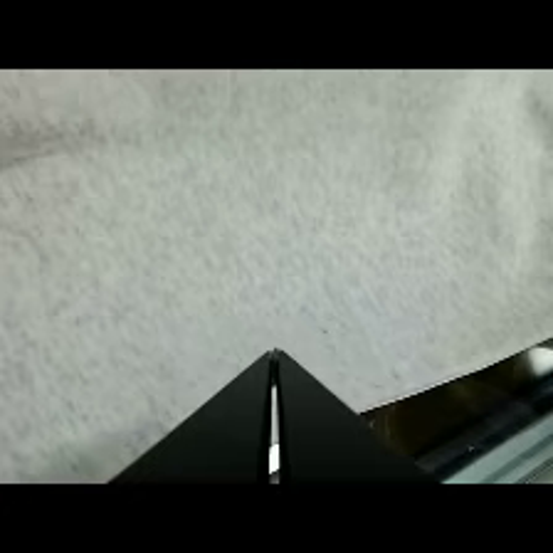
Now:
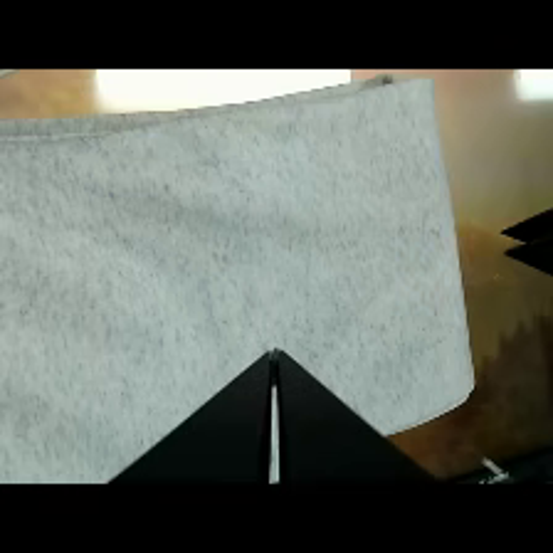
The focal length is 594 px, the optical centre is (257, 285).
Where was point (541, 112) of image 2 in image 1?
out of view
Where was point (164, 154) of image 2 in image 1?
out of view
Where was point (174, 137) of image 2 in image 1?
out of view
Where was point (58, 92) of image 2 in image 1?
out of view
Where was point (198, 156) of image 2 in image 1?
out of view
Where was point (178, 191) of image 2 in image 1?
out of view
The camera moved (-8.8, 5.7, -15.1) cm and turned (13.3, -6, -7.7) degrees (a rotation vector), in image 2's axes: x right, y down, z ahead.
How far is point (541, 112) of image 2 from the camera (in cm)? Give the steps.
Match in image 1: out of view, so can't triangulate
Depth by eye: about 45.1 cm
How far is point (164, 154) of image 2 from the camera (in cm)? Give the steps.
Match in image 1: out of view, so can't triangulate
Depth by eye: about 31.9 cm
